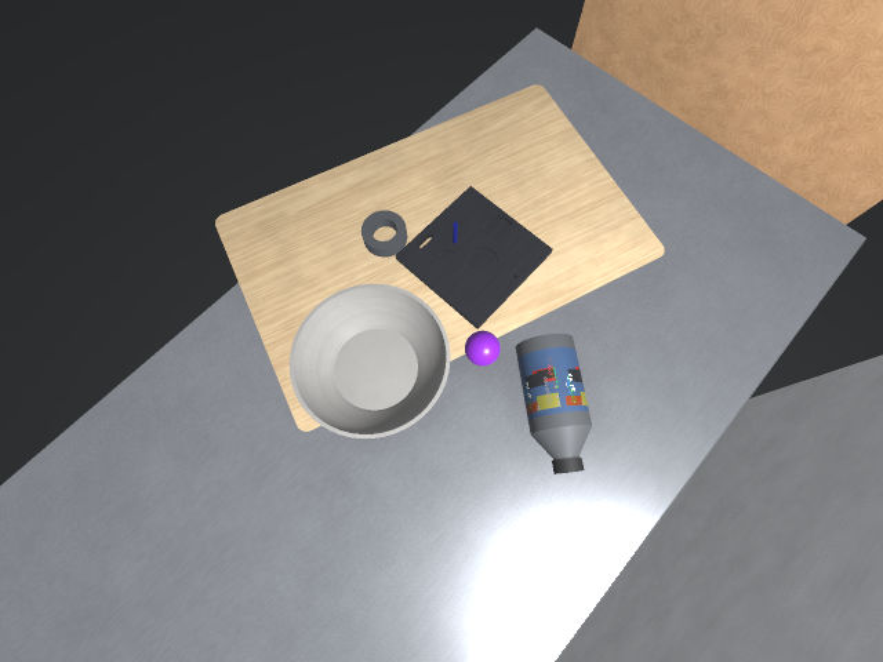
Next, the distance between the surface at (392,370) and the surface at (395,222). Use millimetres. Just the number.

186

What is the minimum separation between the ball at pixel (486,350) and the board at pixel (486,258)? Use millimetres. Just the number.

11

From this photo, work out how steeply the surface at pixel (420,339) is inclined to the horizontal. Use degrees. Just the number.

48

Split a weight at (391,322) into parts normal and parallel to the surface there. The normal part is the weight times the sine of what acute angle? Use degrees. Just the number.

44

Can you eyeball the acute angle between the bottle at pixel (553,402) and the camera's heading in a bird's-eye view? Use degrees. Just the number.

5

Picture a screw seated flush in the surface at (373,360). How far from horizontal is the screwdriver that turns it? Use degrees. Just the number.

90

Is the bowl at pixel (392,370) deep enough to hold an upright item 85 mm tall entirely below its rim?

No.

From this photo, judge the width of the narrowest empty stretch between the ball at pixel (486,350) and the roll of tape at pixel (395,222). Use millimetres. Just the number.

145

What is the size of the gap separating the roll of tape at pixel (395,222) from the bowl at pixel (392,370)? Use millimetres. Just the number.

69

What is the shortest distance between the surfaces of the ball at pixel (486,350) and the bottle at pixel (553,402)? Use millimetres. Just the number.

17

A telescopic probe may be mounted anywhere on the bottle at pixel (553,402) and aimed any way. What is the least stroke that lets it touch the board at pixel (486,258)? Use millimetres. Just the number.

52

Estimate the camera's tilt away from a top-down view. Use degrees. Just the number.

19

